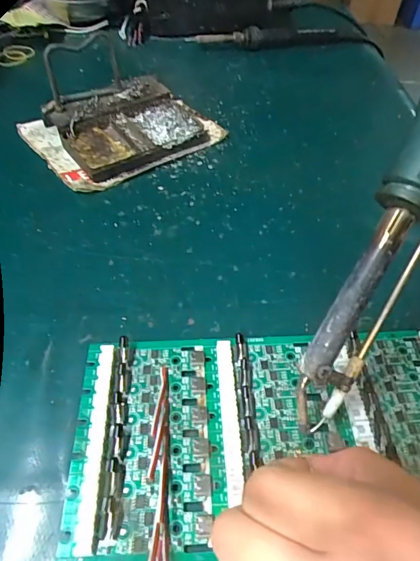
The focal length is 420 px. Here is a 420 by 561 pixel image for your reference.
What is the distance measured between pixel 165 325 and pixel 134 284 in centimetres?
3.9

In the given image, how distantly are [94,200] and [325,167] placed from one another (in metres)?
0.191

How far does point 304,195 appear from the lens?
0.329 metres

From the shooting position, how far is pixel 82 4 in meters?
0.502

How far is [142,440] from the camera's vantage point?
200 millimetres

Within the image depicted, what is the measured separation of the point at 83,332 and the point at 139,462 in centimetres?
8.4

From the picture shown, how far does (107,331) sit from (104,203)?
4.63 inches

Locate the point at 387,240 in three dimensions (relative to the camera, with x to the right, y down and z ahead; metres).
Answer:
(0.076, -0.017, 0.179)

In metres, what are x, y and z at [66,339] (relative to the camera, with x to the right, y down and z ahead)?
(-0.082, 0.034, 0.240)

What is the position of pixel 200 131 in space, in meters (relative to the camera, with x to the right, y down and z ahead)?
(-0.008, -0.128, 0.362)

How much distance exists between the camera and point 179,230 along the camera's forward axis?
30.2cm

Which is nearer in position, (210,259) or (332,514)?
(332,514)

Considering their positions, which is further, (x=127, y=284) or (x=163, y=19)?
(x=163, y=19)

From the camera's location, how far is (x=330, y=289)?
0.878 ft

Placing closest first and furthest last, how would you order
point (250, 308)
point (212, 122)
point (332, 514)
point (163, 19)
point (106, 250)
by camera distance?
point (332, 514), point (250, 308), point (106, 250), point (212, 122), point (163, 19)

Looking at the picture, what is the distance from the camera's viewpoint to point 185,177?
34.0 cm

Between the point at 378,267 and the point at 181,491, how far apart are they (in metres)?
0.130

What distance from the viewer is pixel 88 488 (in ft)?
0.597

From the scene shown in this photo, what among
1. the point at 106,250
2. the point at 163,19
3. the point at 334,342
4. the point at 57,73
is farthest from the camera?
the point at 163,19

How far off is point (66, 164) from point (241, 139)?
153mm

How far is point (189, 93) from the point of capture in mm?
427

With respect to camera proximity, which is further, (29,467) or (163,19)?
(163,19)

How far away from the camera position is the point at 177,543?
17.3cm
